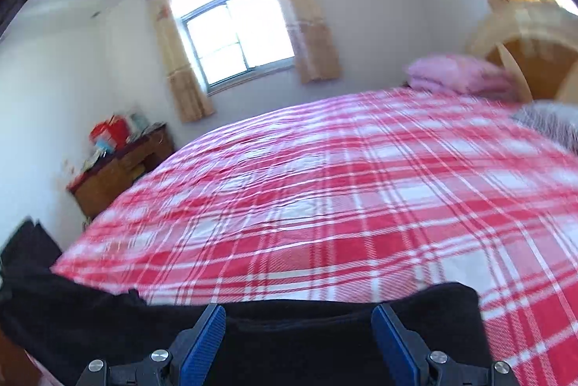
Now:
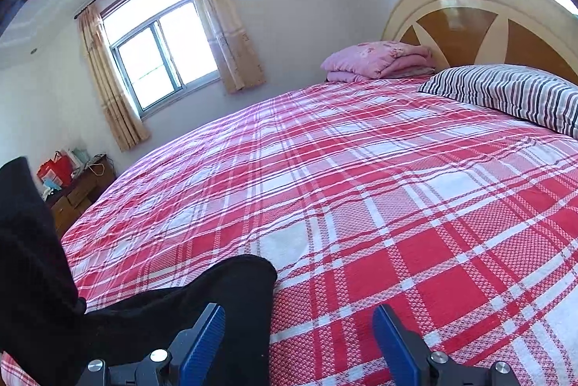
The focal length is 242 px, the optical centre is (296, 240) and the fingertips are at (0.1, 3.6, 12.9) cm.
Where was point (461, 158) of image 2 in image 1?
[577, 210]
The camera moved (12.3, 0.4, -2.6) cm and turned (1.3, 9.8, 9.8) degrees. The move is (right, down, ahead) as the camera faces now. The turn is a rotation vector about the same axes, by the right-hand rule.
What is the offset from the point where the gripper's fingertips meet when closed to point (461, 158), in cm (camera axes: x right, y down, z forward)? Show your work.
Same point in image 1: (577, 210)
Lens distortion: too large to triangulate
Depth by eye ≈ 21.7 cm
Right of the camera ≈ 18.8 cm
Down from the camera ≈ -9.3 cm
From the fingertips = (right, down, depth) − fingertips = (18.8, -9.3, 21.7) − (0.1, 3.6, 12.9) = (18.7, -12.9, 8.8) cm
If I closed now, would that point be between the fingertips? no
